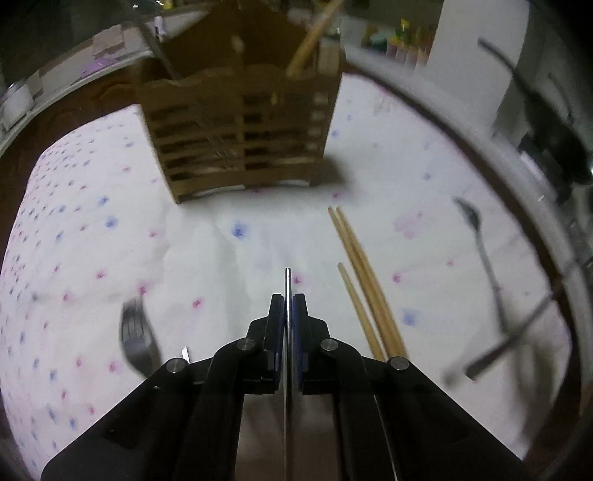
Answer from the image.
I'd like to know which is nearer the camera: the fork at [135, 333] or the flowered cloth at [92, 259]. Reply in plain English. Looks like the fork.
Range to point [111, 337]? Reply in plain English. 123 mm or so.
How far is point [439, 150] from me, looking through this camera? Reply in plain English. Approximately 304 mm.
